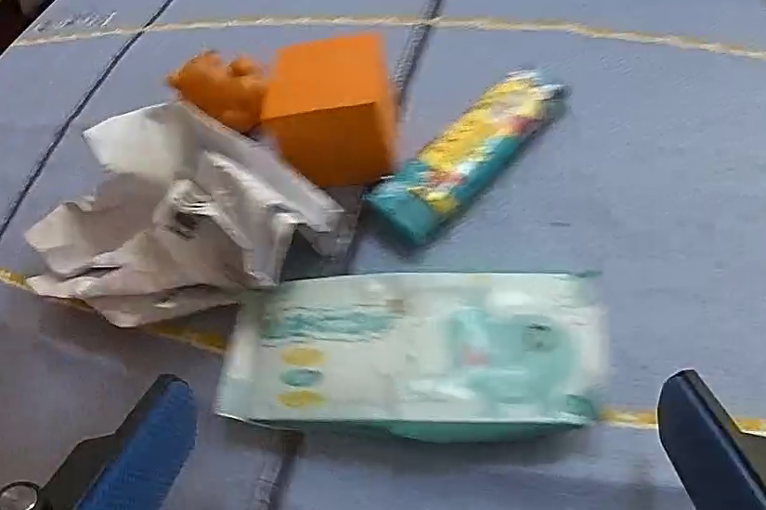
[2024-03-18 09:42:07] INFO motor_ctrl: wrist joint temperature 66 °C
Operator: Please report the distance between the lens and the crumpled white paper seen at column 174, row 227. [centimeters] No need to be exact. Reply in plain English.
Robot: The z-distance from the camera to the crumpled white paper seen at column 174, row 227 is 15 cm.
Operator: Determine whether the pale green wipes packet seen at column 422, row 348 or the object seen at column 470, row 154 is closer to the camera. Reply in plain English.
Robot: Out of the pale green wipes packet seen at column 422, row 348 and the object seen at column 470, row 154, closest to the camera is the pale green wipes packet.
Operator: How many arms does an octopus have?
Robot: Eight arms
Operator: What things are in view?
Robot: There is crumpled paper, an orange block, a small orange figure, a teal and yellow tube-shaped item and a white and teal soft pack on blue fabric.
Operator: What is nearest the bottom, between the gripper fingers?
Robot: It is a white and teal soft plastic pack, which looks like a packet of wipes.
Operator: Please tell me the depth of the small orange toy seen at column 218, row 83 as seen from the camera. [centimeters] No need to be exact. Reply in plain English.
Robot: From the lens, the small orange toy seen at column 218, row 83 is about 20 cm away.
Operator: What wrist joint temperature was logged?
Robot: 66 °C
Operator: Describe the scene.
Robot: Several objects lie close together on a blue fabric surface with yellow stitching and dark seams. Two dark gripper fingers reach in from the bottom corners. The picture is a little blurry.
